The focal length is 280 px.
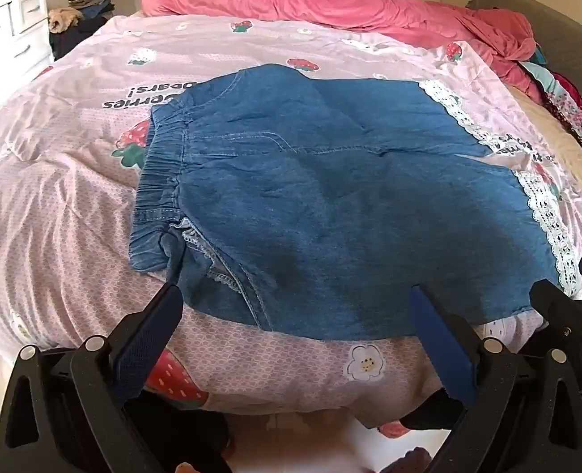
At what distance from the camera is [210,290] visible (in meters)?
0.161

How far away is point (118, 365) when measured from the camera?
0.061 metres

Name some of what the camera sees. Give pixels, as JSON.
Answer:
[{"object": "pink strawberry-print quilt", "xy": [47, 195]}]

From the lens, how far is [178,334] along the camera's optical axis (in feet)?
0.547

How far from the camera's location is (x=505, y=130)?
38.7 cm

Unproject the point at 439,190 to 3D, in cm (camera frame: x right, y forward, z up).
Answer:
(14.7, 24.3, 4.3)

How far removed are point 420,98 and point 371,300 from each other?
39.1 centimetres

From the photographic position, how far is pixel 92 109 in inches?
10.81

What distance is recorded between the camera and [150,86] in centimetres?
31.6

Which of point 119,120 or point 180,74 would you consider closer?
point 119,120

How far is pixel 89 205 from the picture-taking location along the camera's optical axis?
0.624ft

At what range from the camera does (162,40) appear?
0.433m

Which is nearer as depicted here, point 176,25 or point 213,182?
point 213,182

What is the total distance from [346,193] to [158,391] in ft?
0.696

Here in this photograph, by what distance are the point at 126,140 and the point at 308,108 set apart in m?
0.208

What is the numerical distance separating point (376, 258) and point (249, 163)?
127mm

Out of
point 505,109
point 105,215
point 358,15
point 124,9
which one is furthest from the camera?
point 124,9

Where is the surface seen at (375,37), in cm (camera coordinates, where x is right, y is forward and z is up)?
(22.5, 56.5, 52.2)
